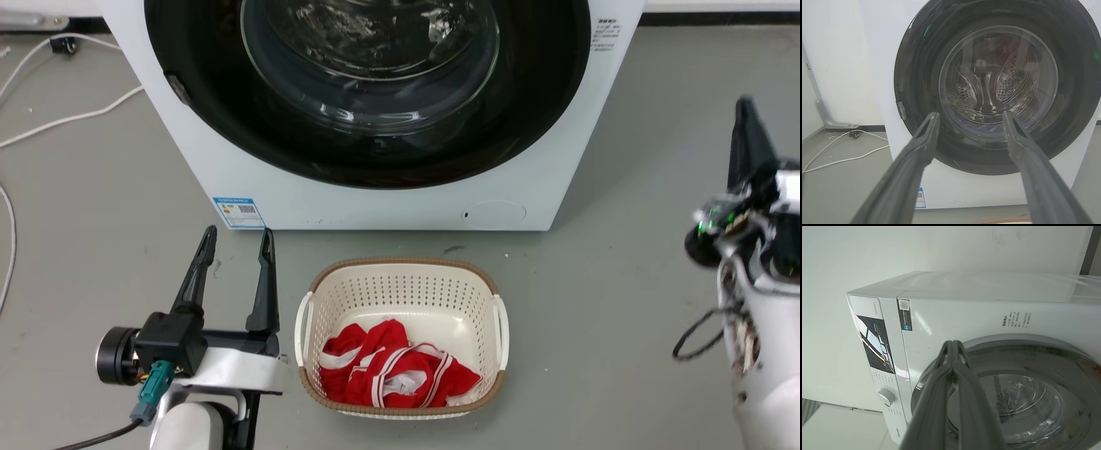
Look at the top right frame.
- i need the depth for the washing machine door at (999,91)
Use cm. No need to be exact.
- Somewhere near 45 cm.
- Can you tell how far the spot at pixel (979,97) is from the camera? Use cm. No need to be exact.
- Somewhere near 47 cm.
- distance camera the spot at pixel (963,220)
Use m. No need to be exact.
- 0.60 m from the camera.
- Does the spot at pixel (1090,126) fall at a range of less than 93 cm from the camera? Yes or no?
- yes
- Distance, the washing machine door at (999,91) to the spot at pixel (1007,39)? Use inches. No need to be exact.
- roughly 6 in
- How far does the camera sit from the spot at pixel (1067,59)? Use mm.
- Maybe 332 mm.
